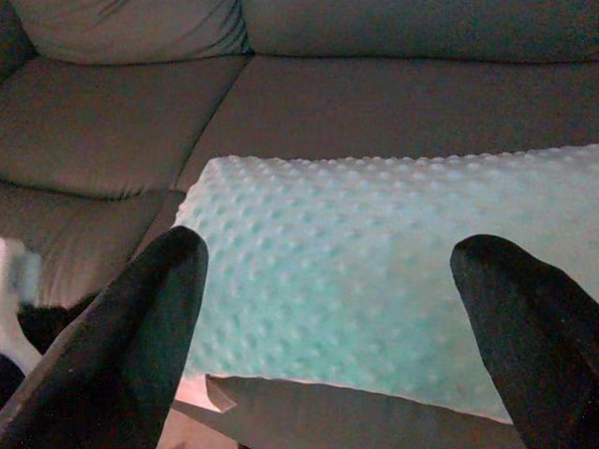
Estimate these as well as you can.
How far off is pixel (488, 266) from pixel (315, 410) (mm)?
261 mm
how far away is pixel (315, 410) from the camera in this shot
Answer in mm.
302 mm
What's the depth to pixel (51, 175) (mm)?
550 mm
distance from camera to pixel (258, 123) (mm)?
483 mm
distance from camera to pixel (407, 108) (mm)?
427 mm
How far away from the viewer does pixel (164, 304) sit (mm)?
72 mm
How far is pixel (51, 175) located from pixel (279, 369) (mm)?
494 mm
